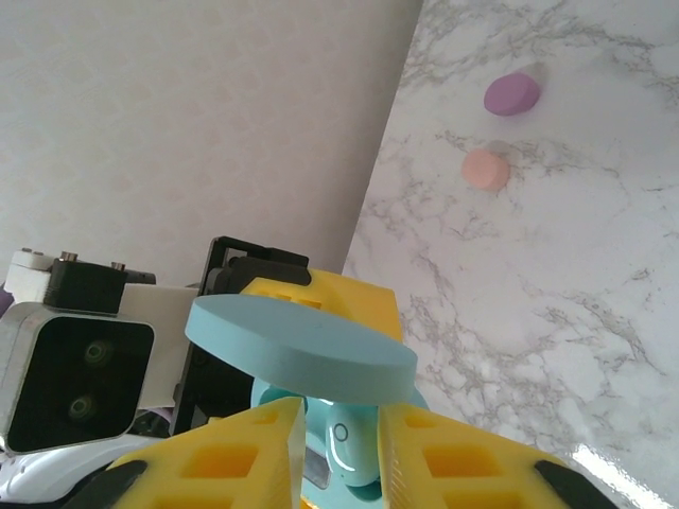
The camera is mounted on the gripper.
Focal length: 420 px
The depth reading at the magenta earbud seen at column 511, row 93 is 45 cm.
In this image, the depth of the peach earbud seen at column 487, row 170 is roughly 47 cm.
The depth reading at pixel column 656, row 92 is 35 cm.
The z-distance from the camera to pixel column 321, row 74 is 71 cm.
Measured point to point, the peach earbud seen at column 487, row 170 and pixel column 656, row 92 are 16 cm apart.
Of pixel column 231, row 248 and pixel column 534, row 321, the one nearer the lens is pixel column 231, row 248.
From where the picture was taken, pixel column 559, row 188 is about 42 cm away.
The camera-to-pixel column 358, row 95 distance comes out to 75 cm.
